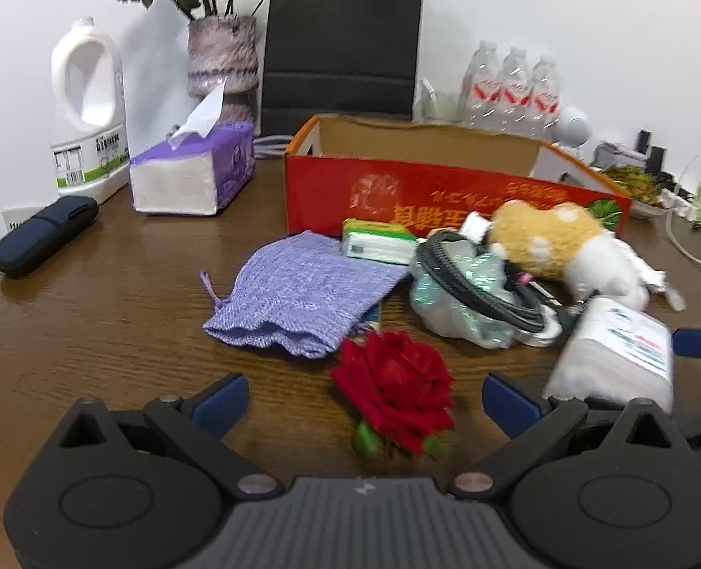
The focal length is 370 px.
Operator: Can the camera see the vase right now? Answer yes or no.
Robot: yes
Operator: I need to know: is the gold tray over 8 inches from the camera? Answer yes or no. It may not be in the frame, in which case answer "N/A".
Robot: N/A
Operator: Point to the white jug. It may not be in the frame, in which case answer "N/A".
Robot: (x=88, y=111)
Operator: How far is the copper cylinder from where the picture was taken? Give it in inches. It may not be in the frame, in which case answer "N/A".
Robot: N/A
Operator: Find a red open cardboard box. Give the pixel, then the depth in inches. It may not be in the frame, in which case answer "N/A".
Robot: (x=417, y=190), 11.4 inches
Operator: What's the length of the vector from the tissue pack at (x=195, y=171) to pixel (x=143, y=494)? Give it in inches. It may not be in the frame, in which case answer "N/A".
Robot: 12.8
Operator: From where the camera stands, is pixel (x=122, y=285) or pixel (x=535, y=93) closer?
Robot: pixel (x=122, y=285)
